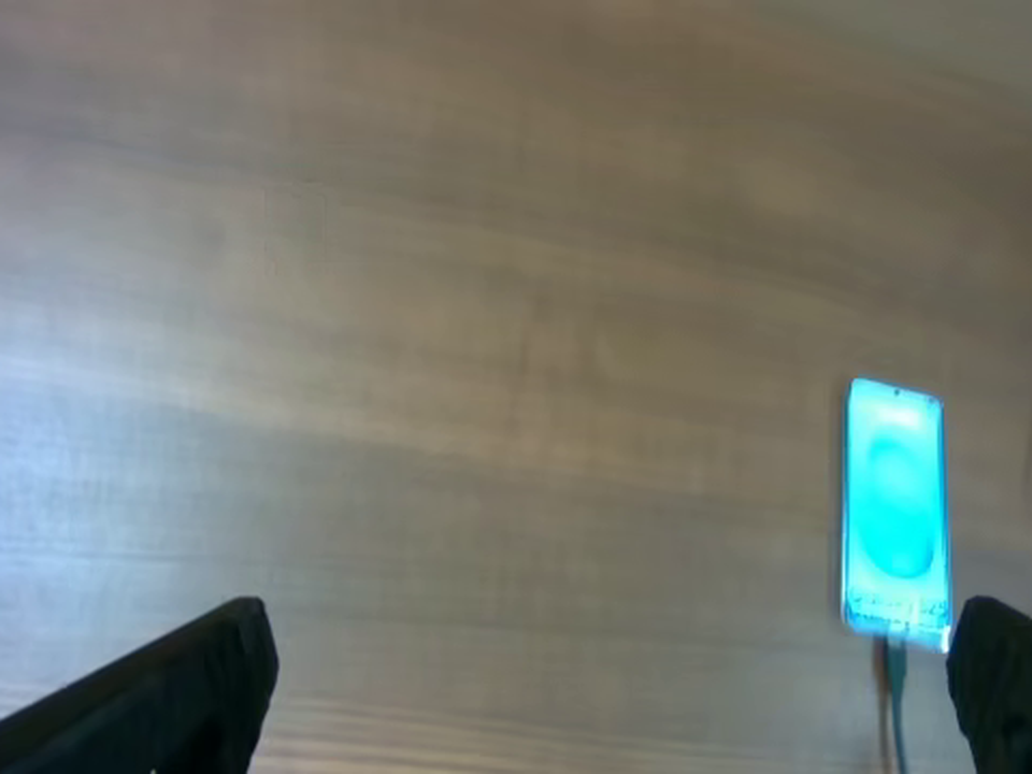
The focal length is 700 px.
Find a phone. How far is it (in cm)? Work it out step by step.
Location: (897, 547)
Endpoints: (896, 388), (896, 637)
Size in the image = 637 - 388 = 249 px
Real size ≈ 15.1 cm
Distance from the camera = focal length * real size / size in the image = 700 * 15.1 / 249 = 42.4 cm
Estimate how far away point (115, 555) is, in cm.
29.8
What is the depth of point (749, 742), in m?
0.351
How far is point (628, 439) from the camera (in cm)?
38.7
